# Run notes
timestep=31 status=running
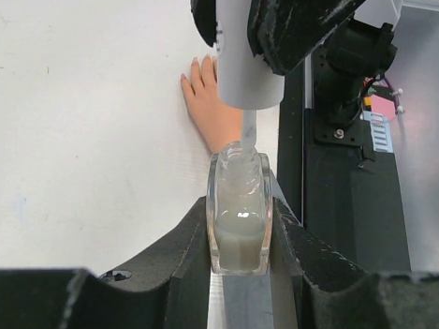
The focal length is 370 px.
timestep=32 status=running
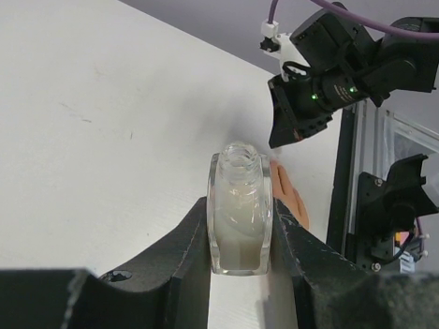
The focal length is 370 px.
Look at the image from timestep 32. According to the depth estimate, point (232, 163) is 12.0cm from the camera.
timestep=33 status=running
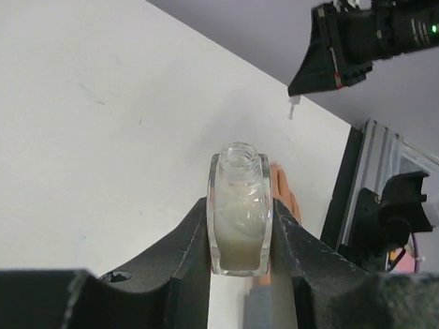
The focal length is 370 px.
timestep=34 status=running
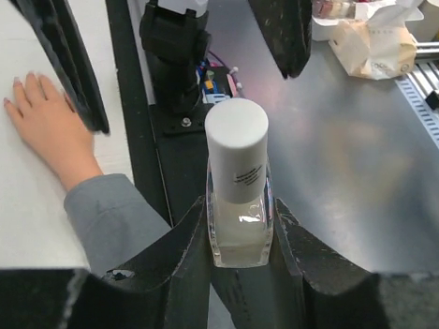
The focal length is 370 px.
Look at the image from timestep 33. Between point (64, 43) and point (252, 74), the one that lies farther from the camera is point (252, 74).
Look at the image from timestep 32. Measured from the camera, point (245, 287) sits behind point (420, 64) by 12.8cm.
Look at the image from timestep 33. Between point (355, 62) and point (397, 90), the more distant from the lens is point (397, 90).
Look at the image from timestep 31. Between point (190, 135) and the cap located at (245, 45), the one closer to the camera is the cap located at (245, 45).
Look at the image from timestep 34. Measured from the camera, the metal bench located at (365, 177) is 54.1cm away.
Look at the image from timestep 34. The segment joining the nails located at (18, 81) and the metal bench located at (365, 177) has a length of 51.8cm.
